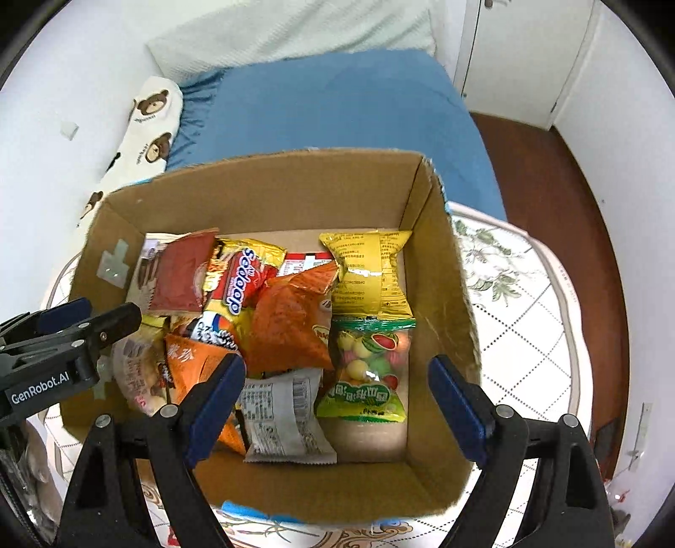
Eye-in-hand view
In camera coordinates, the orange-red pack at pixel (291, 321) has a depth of 18.2 centimeters.
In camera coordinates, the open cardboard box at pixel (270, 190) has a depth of 21.6 centimeters.
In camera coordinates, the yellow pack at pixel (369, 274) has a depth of 20.9 centimeters.
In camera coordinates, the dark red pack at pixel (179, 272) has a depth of 21.7 centimeters.
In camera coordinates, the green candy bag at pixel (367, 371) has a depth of 19.8 centimeters.
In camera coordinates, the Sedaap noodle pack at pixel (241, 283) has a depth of 22.7 centimeters.
